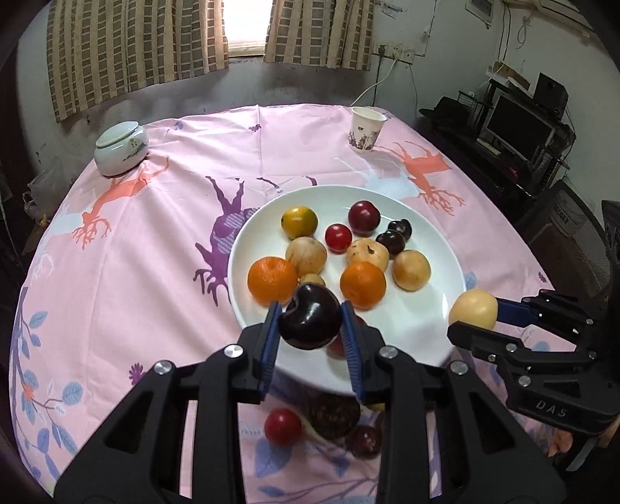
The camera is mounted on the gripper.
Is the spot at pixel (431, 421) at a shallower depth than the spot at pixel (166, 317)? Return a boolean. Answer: True
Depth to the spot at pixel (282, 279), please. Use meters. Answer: Around 0.206 m
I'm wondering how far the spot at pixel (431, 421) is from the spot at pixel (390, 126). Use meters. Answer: Around 0.638 m
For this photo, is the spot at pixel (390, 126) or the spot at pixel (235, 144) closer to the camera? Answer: The spot at pixel (235, 144)
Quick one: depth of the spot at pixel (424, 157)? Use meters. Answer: Around 0.452 m
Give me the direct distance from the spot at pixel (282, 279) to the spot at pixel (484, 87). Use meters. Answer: Around 1.669 m
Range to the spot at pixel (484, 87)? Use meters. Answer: Around 0.929 m
